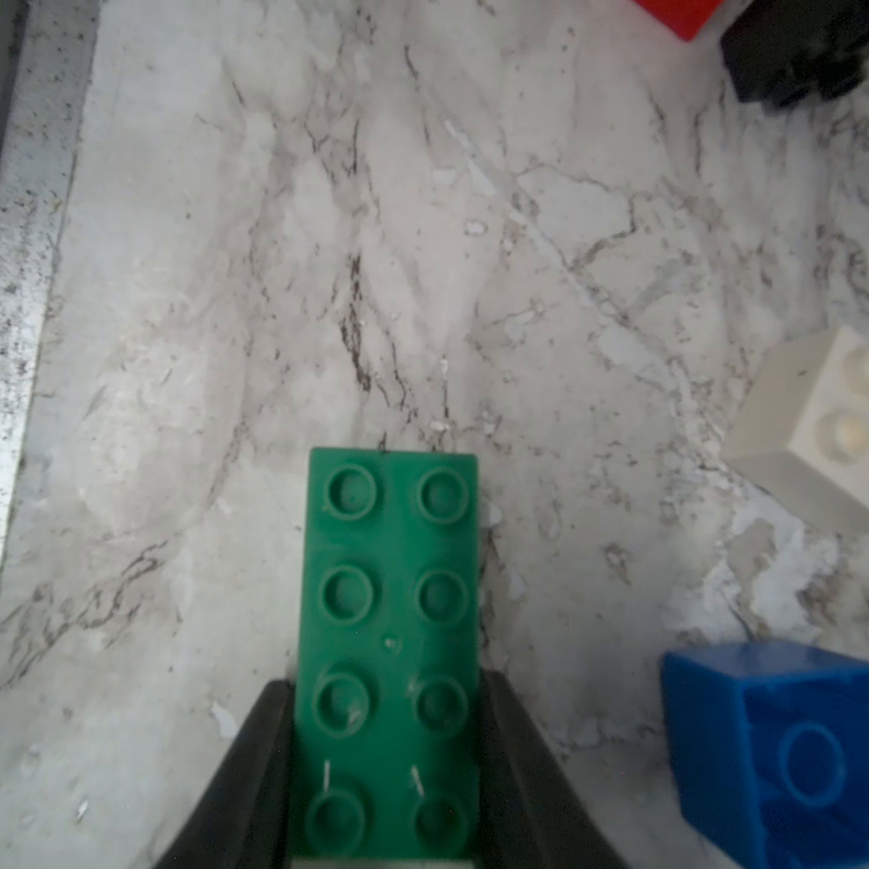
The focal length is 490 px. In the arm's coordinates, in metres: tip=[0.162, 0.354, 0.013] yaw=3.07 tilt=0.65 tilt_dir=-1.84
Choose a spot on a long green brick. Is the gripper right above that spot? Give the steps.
Long green brick: pixel (391, 555)
Where the gripper would land: (374, 709)
Offset right in the image ≈ 0.000 m
Offset up in the image ≈ 0.028 m
Image right, in the arm's axes = (cos(yaw), sin(yaw)) = (cos(3.07), sin(3.07)) = (-0.997, 0.072)
Image up, in the arm's axes = (-sin(yaw), cos(yaw)) = (-0.072, -0.997)
Move = offset right · image right + offset up · image up = 0.000 · (-0.997, 0.072) + 0.028 · (-0.072, -0.997) = (-0.002, -0.028) m
New position = tip + move = (0.162, 0.354) + (-0.002, -0.028) = (0.160, 0.326) m
Length of the move = √((-0.002)² + (-0.028)²) = 0.028 m
Lined up (within 0.02 m)? 0.028 ≥ 0.02, so no
